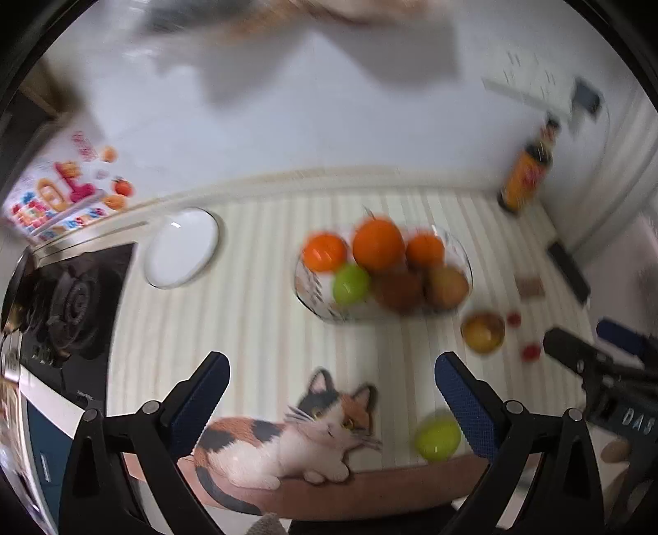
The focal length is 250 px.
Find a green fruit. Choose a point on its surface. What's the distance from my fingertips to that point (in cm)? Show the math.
Where the fingertips would meet: at (330, 345), depth ~ 13.1 cm
Green fruit: at (350, 283), depth ~ 32.8 cm
Ahead = object depth - fingertip depth = 32.8 - 13.1 = 19.7 cm
Right of the fingertips ~ 2.6 cm
Down from the fingertips ~ -3.0 cm
Straight-line distance = sqrt(ahead**2 + right**2 + down**2) = sqrt(19.7**2 + 2.6**2 + (-3.0)**2) = 20.1 cm
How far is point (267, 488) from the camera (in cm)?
25.0
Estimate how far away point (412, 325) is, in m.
0.350
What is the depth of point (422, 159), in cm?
41.1
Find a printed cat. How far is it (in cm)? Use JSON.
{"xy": [330, 422], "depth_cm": 29.6}
